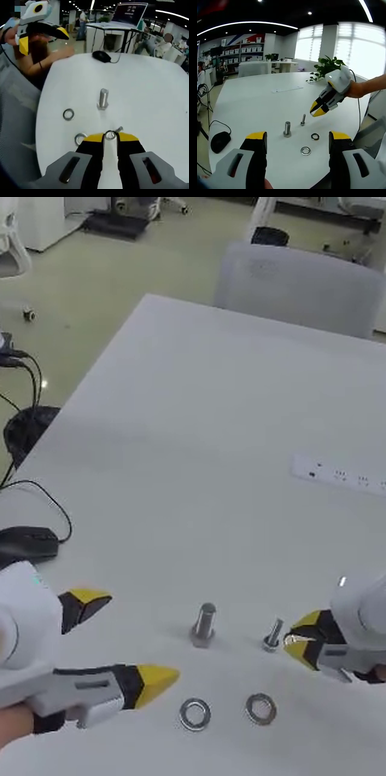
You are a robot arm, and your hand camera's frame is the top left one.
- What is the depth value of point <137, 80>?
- Point <137, 80> sits about 0.313 meters away.
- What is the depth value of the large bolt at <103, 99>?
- The large bolt at <103, 99> sits about 0.200 meters away.
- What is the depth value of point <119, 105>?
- Point <119, 105> sits about 0.239 meters away.
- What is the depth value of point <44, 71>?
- Point <44, 71> sits about 0.410 meters away.
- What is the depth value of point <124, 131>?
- Point <124, 131> sits about 0.189 meters away.
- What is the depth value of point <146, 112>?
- Point <146, 112> sits about 0.220 meters away.
